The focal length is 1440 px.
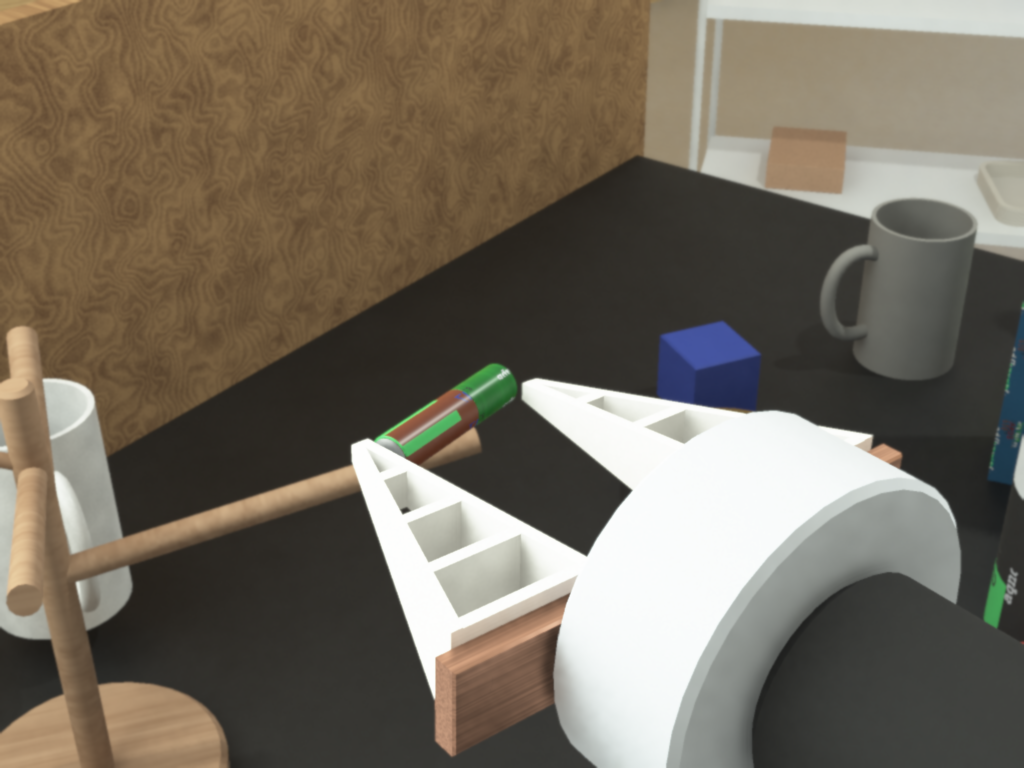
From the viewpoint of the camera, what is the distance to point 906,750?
224 mm

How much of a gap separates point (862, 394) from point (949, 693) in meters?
0.778

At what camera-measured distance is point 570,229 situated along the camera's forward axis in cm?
120.8

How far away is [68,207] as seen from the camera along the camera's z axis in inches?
32.99

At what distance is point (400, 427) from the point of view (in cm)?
32.6

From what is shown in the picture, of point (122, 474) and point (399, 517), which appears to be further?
point (122, 474)

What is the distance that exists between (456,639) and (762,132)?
354.6cm

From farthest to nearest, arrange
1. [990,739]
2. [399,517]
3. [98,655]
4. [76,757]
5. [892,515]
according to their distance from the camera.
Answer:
1. [98,655]
2. [76,757]
3. [399,517]
4. [892,515]
5. [990,739]

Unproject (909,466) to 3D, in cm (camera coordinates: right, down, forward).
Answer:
(25.2, 5.2, 90.9)

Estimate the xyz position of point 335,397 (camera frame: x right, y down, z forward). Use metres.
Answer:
(-0.121, 0.009, 0.984)

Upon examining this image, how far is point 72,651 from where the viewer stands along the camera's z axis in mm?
632

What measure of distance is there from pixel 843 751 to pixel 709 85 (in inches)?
152.30

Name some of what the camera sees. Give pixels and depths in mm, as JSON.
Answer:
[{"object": "battery", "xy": [451, 415], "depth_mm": 334}]

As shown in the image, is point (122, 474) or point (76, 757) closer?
point (76, 757)

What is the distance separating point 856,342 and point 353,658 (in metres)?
0.454

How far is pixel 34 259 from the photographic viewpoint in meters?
0.830

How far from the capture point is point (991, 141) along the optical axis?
360.6 cm

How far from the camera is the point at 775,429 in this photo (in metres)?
0.261
